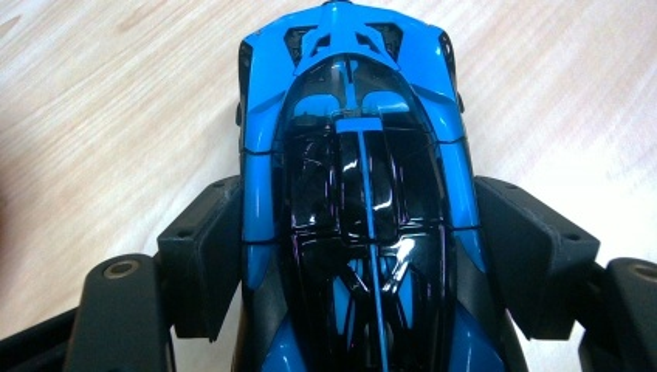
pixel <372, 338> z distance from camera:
0.070 metres
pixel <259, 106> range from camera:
0.090 metres
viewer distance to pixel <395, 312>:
0.071 metres
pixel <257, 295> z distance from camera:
0.076 metres
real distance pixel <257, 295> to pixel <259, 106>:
0.048 metres
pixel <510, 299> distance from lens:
0.076 metres
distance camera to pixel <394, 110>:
0.085 metres
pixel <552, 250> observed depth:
0.063 metres
